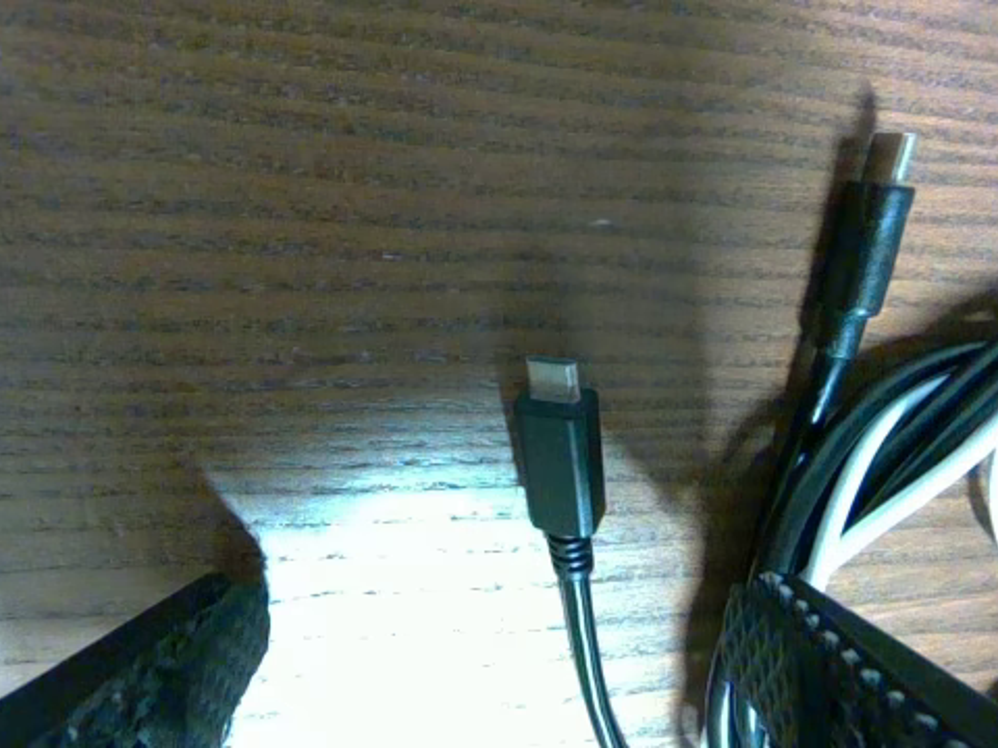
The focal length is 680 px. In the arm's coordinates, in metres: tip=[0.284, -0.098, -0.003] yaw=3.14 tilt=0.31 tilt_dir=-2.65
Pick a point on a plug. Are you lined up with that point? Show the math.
Plug: pixel (560, 449)
Going straight down, the gripper lands at: (474, 574)
Gap right in the picture ≈ 0.009 m
Gap up in the picture ≈ 0.025 m
Picture right, in the arm's axes = (cos(yaw), sin(yaw)) = (cos(3.14), sin(3.14)) = (-1.000, 0.002)
Picture up, in the arm's axes = (-sin(yaw), cos(yaw)) = (-0.002, -1.000)
Move = gap right × picture right + gap up × picture up = 0.009 × (-1.000, 0.002) + 0.025 × (-0.002, -1.000) = (-0.009, -0.025) m
Goal = tip + move = (0.284, -0.098) + (-0.009, -0.025) = (0.275, -0.123) m
Length of the move = √((-0.009)² + (-0.025)²) = 0.027 m
Lined up (within 0.02 m)? 0.027 ≥ 0.02, so no
